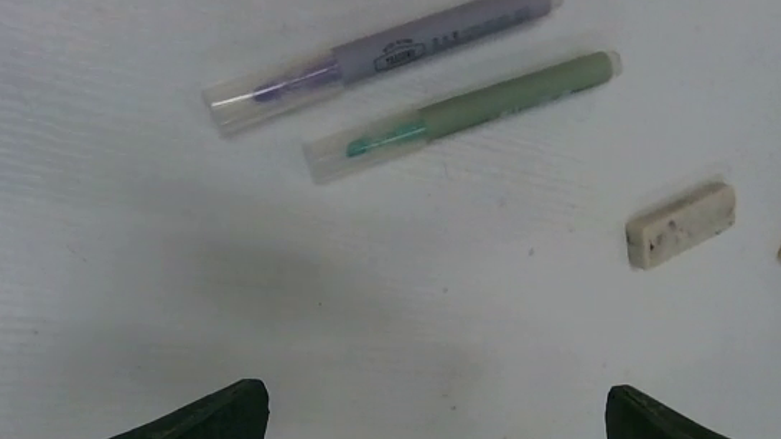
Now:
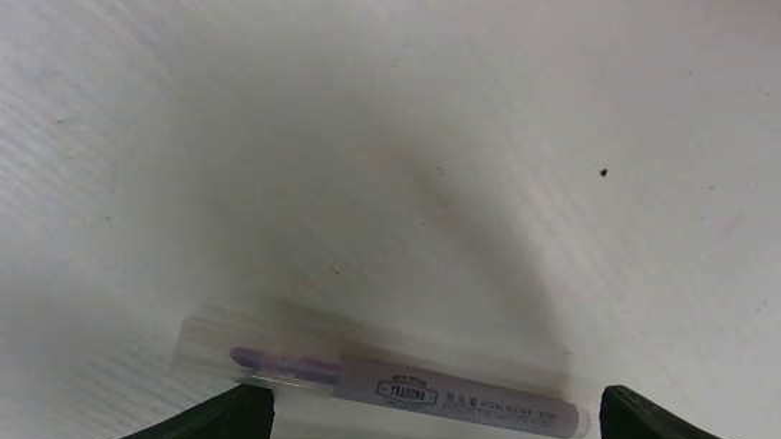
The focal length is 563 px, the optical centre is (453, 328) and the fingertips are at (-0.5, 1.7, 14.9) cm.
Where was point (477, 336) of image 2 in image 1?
out of view
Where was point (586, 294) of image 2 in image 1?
out of view
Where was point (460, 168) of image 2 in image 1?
out of view
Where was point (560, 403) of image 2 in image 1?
out of view
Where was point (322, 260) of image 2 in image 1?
out of view
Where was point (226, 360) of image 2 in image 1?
[254, 105]
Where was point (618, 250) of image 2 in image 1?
out of view
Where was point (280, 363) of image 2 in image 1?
[292, 82]
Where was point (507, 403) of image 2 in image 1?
[484, 19]
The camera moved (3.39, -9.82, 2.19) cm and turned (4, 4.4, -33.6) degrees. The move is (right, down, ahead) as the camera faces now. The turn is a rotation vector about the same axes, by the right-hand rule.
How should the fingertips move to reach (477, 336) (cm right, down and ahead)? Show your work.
Same point in image 1: out of view, so can't triangulate
Depth by eye ≈ 15.5 cm
Right of the camera = (x − centre x) × depth ÷ focal length = (477 − 453) × 15.5 ÷ 563 = 0.7 cm
Down from the camera = (y − centre y) × depth ÷ focal length = (336 − 328) × 15.5 ÷ 563 = 0.2 cm
From the fingertips = (right, down, depth) − fingertips = (0.7, 0.2, 15.5) − (-0.5, 1.7, 14.9) = (1.2, -1.5, 0.6) cm
Would closing now pinch that exact spot? no
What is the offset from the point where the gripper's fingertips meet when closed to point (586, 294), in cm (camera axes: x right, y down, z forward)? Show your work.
Same point in image 1: out of view, so can't triangulate
Depth by eye ≈ 15.7 cm
Right of the camera = (x − centre x) × depth ÷ focal length = (586 − 453) × 15.7 ÷ 563 = 3.7 cm
Down from the camera = (y − centre y) × depth ÷ focal length = (294 − 328) × 15.7 ÷ 563 = -0.9 cm
From the fingertips = (right, down, depth) − fingertips = (3.7, -0.9, 15.7) − (-0.5, 1.7, 14.9) = (4.2, -2.6, 0.8) cm
Would closing now pinch that exact spot? no
